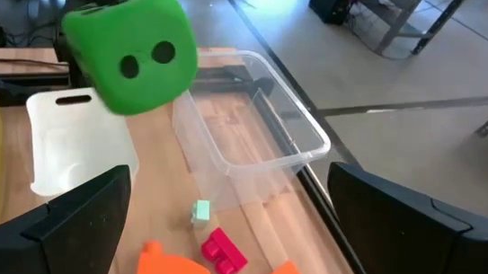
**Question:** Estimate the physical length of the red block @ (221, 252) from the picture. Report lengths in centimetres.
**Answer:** Approximately 5.9 centimetres.

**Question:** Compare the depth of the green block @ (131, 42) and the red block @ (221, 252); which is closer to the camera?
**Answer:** It looks like the green block is nearer.

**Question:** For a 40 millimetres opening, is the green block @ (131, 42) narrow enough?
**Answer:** No

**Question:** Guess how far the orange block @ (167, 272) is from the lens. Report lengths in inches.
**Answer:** 14.7 inches or so.

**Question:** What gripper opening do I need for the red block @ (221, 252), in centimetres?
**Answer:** The red block @ (221, 252): about 4.1 centimetres.

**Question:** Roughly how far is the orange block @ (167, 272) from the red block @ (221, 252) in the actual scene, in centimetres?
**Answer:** I'd say 8.2 centimetres.

